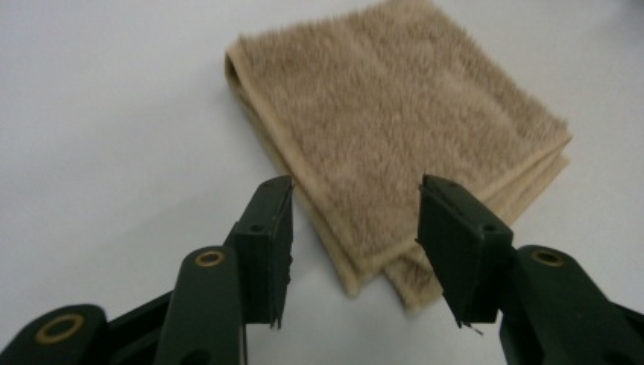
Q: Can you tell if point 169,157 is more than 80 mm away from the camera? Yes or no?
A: Yes.
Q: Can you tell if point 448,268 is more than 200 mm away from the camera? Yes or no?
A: No.
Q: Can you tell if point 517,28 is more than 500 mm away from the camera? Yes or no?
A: No.
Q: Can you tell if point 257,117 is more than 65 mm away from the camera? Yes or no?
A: Yes.
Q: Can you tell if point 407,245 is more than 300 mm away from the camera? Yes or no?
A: No.
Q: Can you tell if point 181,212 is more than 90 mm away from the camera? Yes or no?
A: Yes.
